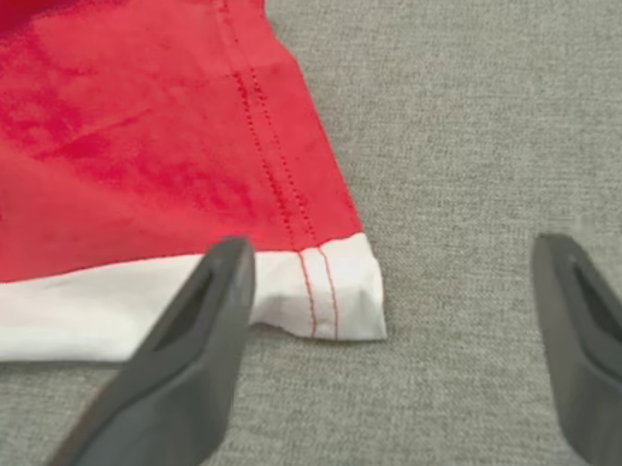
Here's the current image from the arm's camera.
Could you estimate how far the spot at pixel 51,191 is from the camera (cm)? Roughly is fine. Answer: I'd estimate 18 centimeters.
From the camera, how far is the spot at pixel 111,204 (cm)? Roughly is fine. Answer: Around 18 centimeters.
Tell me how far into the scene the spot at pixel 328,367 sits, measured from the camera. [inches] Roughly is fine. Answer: 6 inches or so.
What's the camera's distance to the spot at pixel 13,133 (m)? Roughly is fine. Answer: About 0.21 meters from the camera.
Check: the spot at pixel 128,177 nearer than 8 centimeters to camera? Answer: No
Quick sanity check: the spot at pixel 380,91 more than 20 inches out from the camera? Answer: No
